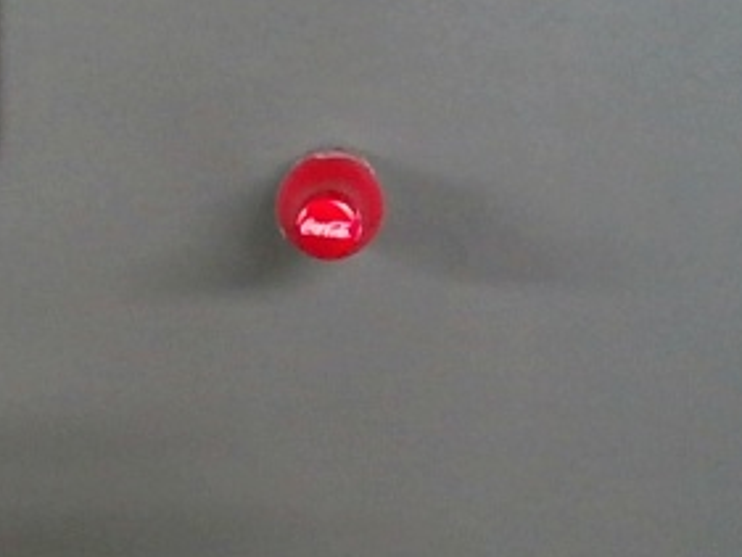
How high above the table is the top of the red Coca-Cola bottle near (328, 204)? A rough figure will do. 0.18 m
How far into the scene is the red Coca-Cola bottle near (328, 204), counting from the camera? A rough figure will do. 0.41 m
